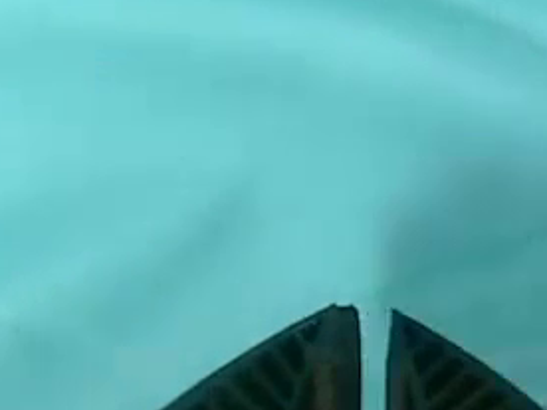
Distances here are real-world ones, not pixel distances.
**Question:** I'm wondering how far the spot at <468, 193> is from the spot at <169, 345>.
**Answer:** approx. 5.2 centimeters

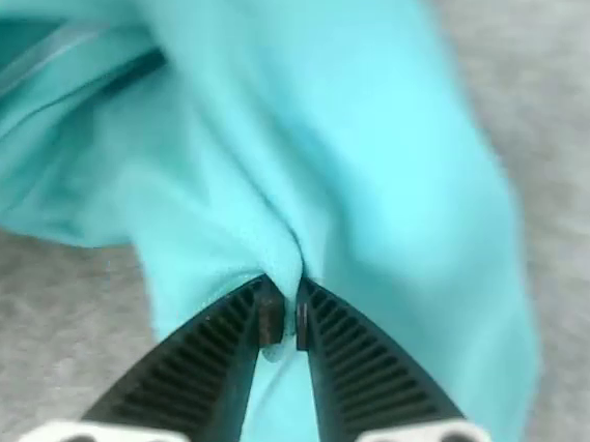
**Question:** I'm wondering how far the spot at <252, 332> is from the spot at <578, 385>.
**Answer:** approx. 18.6 centimeters

